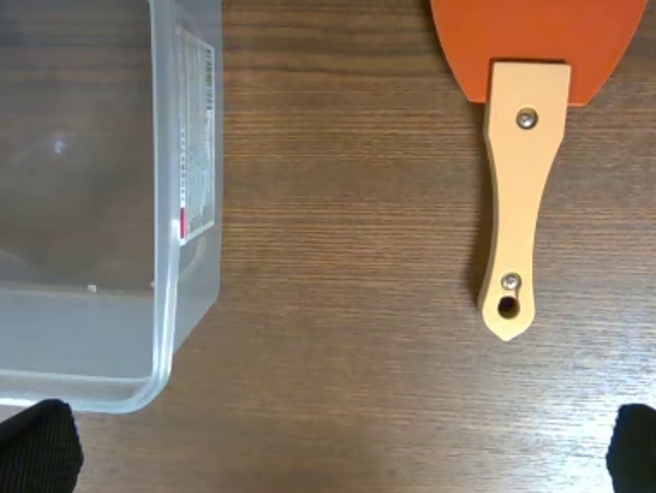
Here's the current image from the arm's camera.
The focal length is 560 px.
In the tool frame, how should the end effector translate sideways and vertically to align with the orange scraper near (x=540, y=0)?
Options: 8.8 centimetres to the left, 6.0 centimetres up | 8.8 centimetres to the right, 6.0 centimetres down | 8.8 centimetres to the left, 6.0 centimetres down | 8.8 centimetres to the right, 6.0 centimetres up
8.8 centimetres to the right, 6.0 centimetres up
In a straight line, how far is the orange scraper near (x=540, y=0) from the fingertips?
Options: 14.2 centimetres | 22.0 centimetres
22.0 centimetres
